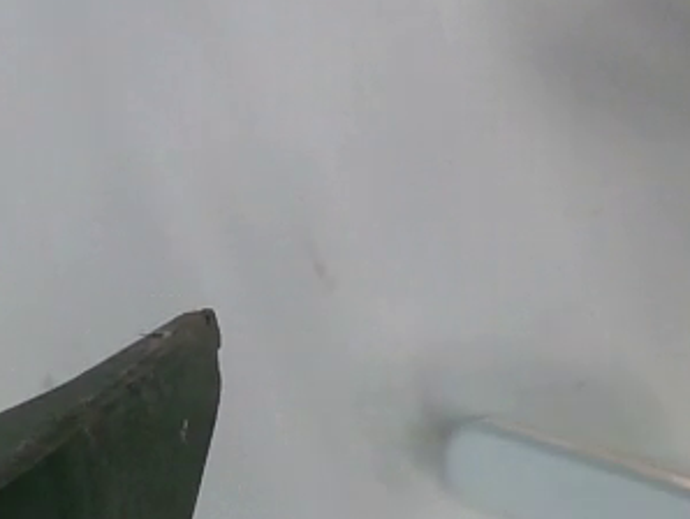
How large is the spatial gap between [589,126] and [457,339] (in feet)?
0.343

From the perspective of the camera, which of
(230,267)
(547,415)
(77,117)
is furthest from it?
(77,117)

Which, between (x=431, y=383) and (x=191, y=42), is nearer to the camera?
(x=431, y=383)

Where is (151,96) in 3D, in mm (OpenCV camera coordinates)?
(-88, -76, 432)

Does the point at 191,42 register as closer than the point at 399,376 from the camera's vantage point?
No

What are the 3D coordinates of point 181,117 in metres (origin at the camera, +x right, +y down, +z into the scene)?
(-0.073, -0.065, 0.426)

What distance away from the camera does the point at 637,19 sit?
0.367 metres

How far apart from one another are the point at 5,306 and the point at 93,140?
8.7 cm

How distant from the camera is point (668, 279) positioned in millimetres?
349

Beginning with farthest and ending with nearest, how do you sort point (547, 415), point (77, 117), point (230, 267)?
1. point (77, 117)
2. point (230, 267)
3. point (547, 415)

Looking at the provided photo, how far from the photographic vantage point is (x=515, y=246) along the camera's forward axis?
1.215 ft

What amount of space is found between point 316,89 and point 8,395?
197 millimetres

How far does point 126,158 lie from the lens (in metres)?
0.432

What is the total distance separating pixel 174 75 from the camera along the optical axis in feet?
1.412

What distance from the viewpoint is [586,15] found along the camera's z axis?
0.374m

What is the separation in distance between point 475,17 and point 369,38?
0.049 meters

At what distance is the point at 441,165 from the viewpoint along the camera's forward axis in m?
0.385

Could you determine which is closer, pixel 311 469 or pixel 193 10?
pixel 311 469

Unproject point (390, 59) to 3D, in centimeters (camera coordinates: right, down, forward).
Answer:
(2.0, -8.9, 39.9)

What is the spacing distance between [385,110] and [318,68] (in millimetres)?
38

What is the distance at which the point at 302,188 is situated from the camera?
40.3cm

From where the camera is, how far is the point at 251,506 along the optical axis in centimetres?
39.1

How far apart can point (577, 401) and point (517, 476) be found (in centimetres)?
3.8
